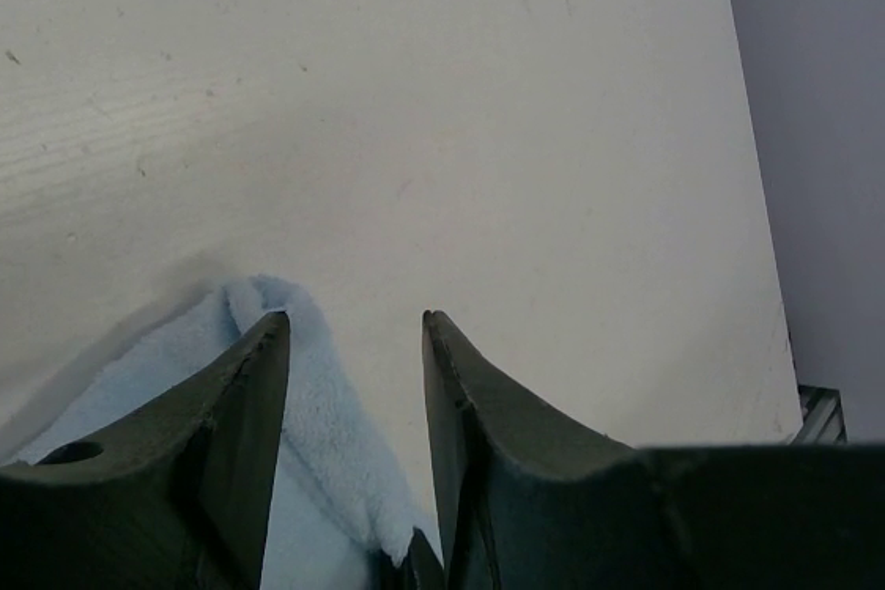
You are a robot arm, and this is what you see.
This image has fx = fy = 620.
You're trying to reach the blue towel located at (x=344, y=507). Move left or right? left
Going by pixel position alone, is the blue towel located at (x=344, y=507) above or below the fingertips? below
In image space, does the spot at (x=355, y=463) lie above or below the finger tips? below
